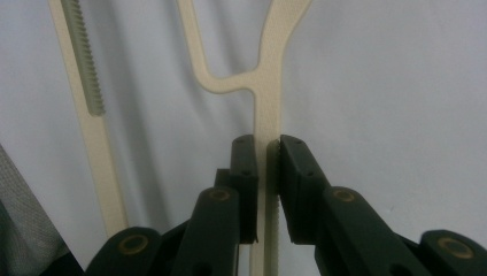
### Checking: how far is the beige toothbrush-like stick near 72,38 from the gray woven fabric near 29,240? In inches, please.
7.3 inches.

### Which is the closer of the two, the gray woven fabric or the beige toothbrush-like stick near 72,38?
The beige toothbrush-like stick.

